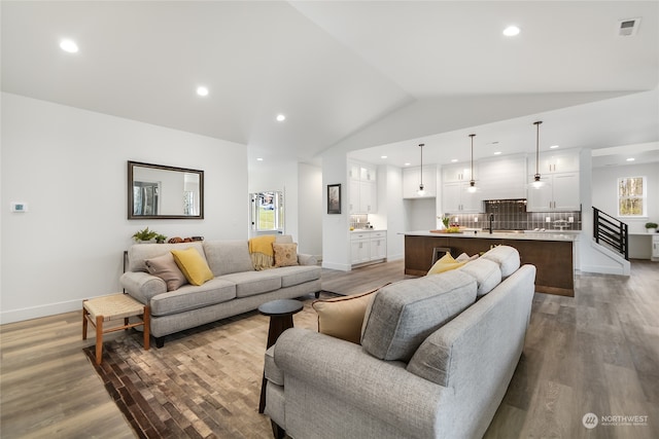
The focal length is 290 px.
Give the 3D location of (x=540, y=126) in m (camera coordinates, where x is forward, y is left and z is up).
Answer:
(4.60, -3.36, 1.48)

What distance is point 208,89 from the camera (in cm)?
397

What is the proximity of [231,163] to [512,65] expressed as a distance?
14.9 ft

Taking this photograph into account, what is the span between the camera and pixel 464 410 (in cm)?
113

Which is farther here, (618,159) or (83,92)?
(618,159)

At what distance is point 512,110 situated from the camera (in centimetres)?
418

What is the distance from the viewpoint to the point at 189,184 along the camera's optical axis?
192 inches

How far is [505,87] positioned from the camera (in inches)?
156

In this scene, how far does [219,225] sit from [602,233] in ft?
27.1

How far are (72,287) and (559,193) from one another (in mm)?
8701

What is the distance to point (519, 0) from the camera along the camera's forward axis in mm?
2359

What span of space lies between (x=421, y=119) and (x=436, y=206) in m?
3.27

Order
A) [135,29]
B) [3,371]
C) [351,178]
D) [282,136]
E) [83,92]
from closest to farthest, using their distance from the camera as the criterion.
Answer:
1. [3,371]
2. [135,29]
3. [83,92]
4. [282,136]
5. [351,178]

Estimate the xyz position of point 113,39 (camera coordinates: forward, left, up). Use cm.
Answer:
(296, 221, 185)

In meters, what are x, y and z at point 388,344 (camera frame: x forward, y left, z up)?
(1.14, -0.23, -0.50)

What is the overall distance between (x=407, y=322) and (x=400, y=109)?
196 inches

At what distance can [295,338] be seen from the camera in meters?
1.39

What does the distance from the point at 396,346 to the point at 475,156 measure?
22.1 ft

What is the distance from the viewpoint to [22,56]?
2.95 meters

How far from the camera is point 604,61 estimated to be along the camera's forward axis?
2930 mm

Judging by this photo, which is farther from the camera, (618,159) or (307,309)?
(618,159)

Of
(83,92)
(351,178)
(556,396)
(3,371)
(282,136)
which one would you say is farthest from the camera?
(351,178)

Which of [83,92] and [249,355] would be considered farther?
[83,92]
